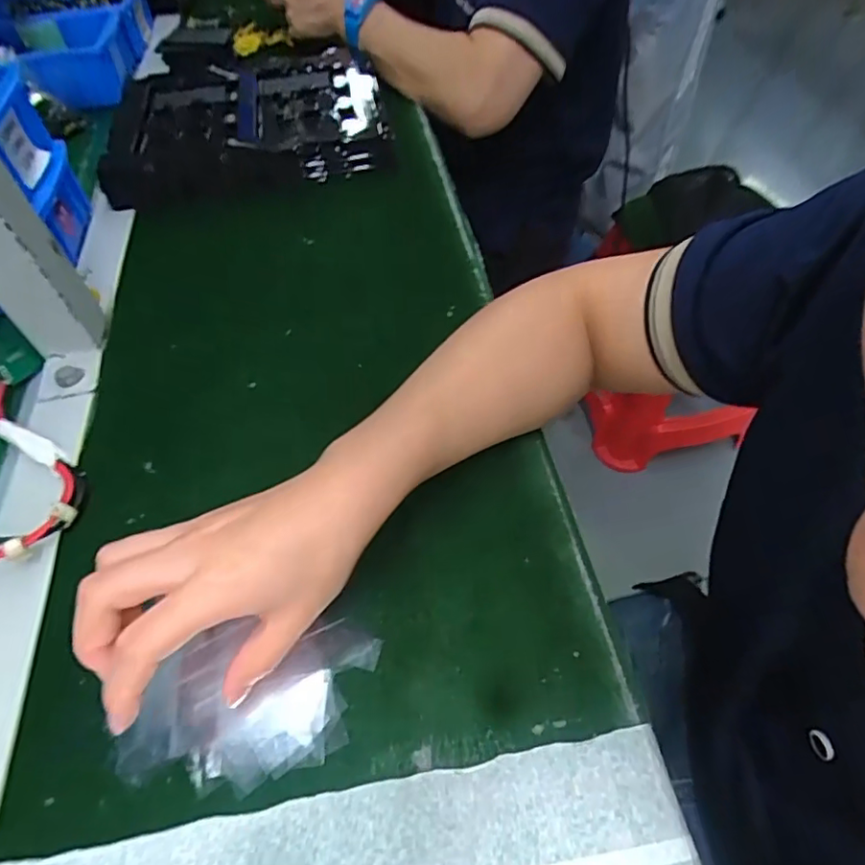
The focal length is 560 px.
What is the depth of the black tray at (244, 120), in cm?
58.8
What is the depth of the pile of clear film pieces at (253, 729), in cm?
27.2
